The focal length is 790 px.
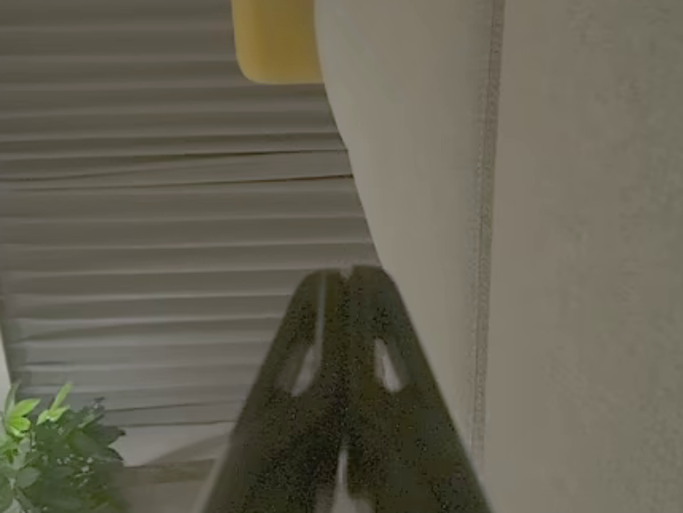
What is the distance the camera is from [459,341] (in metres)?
0.718

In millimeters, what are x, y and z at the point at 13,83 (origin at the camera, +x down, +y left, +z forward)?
(-853, 1618, 3833)

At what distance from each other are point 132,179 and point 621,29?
13.047 feet

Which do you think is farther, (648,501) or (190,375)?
(190,375)

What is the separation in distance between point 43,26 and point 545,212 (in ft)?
12.780

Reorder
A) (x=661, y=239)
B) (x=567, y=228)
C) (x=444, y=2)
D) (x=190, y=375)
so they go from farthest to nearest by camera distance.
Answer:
(x=190, y=375) > (x=444, y=2) > (x=567, y=228) > (x=661, y=239)

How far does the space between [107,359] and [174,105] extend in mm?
1494

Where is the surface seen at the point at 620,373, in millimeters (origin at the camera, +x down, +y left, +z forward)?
(38, -91, 256)

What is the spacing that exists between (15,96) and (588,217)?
4042mm

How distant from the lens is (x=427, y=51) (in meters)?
0.709

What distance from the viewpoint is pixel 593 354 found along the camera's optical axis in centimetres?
27.7

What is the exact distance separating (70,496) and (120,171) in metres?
1.588

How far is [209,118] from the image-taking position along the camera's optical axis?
12.947 ft

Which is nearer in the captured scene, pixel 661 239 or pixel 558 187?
pixel 661 239

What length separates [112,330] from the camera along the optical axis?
4.337 metres

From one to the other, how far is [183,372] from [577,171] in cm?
434.6

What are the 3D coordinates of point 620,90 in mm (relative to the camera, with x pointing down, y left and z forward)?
(-52, -87, 245)

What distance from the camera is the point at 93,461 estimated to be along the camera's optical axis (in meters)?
3.677

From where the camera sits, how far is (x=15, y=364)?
4.389 metres

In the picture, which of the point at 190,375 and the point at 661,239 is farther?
the point at 190,375

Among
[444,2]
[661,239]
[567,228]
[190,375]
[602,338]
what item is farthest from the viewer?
[190,375]

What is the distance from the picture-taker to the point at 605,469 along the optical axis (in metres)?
0.273

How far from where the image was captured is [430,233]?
2.440 feet
